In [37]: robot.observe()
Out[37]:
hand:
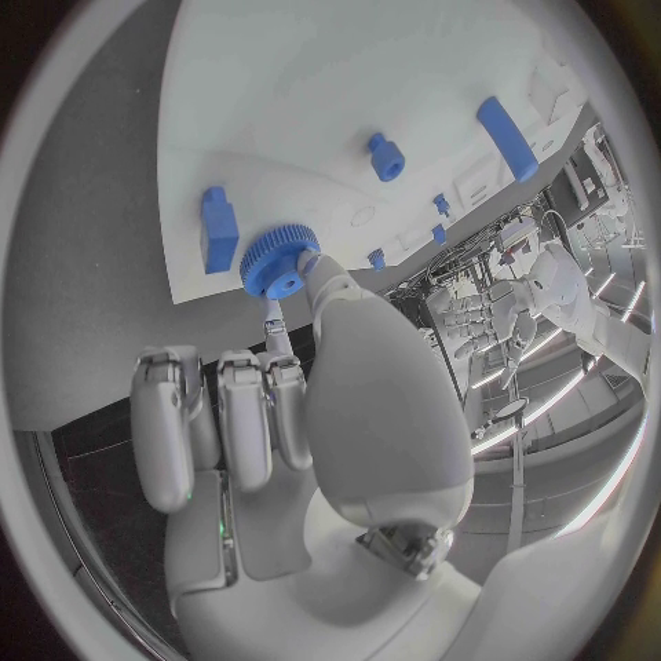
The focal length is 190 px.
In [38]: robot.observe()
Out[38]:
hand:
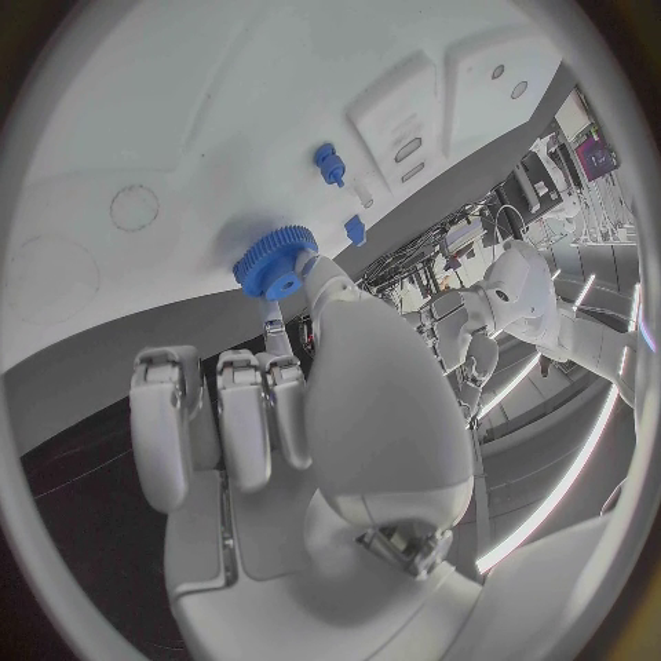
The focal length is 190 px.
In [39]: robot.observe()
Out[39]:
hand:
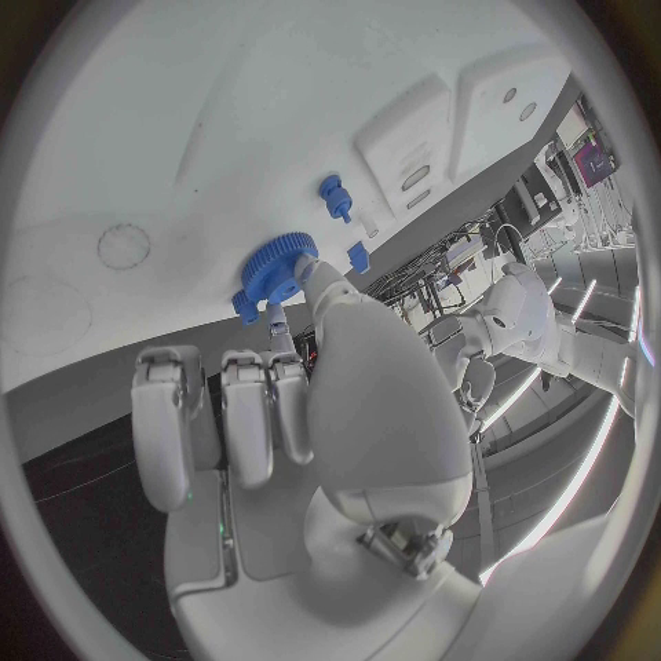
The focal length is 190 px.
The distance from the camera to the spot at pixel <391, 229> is 21 centimetres.
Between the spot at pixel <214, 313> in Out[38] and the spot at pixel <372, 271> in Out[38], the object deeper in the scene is the spot at pixel <372, 271> in Out[38].
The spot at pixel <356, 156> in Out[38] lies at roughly 11 centimetres from the camera.
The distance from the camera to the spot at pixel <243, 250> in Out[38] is 14 centimetres.
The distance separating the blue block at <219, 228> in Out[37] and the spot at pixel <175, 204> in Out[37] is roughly 3 centimetres.
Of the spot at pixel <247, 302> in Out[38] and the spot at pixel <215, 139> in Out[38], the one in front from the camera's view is the spot at pixel <215, 139> in Out[38].
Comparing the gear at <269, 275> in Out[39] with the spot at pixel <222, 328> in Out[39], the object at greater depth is the spot at pixel <222, 328> in Out[39].
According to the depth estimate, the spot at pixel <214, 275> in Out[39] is 11 centimetres from the camera.
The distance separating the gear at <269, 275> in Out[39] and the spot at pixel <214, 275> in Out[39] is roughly 4 centimetres.
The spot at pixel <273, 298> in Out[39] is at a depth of 14 centimetres.
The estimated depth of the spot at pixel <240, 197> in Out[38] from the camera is 9 centimetres.
